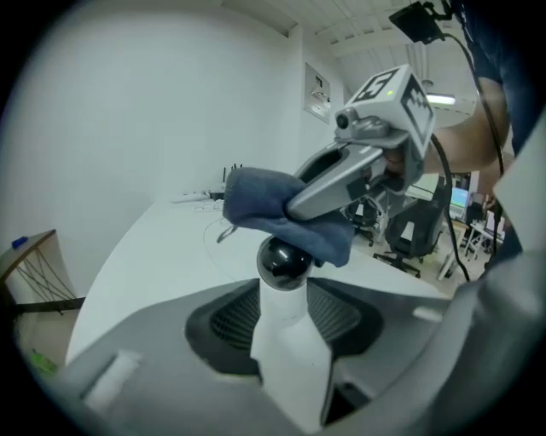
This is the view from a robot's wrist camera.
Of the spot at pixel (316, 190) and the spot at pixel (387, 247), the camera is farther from the spot at pixel (387, 247).
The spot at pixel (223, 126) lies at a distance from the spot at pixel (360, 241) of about 87.7 in.
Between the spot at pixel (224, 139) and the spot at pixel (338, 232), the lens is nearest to the spot at pixel (338, 232).
